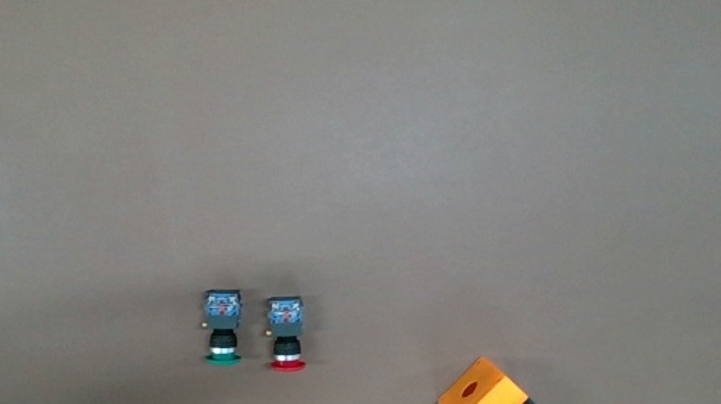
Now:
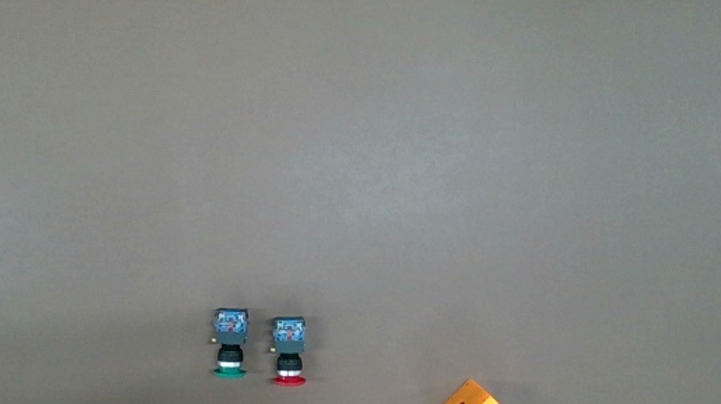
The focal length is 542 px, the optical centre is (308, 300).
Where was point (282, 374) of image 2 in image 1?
[279, 358]
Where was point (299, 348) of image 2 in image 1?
[296, 331]
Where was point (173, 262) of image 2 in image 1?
[157, 242]
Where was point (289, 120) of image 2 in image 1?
[276, 79]
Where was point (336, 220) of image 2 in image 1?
[333, 190]
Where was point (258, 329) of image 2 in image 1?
[252, 311]
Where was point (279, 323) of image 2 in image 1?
[274, 305]
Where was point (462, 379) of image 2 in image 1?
[473, 357]
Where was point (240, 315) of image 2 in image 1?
[232, 297]
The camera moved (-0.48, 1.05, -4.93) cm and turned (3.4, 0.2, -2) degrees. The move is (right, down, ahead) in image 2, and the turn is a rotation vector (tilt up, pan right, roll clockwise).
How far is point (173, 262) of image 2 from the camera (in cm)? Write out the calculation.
Match in image 1: (157, 242)
Lens distortion: small
With the camera's turn undone = (157, 242) rotated by (-3.4, -0.2, 2) degrees = (157, 269)
Disparity in x = 157 - 173 = -16 px
Pixels from centre = 157 - 308 = -151 px
Depth = (focal length * move right - pixels from centre * move ahead) / disparity = (542 * (-0.48) - (-151) * (-4.93)) / (-16) = (-260.16 - 744.43) / (-16) = -1004.59 / (-16) = 62.8 cm
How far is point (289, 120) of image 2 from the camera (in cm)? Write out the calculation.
Match in image 1: (276, 79)
Lens distortion: small
With the camera's turn undone = (276, 79) rotated by (-3.4, -0.2, 2) degrees = (282, 115)
Disparity in x = 282 - 289 = -7 px, too small to triangulate
Estimated depth ~ 60.9 cm
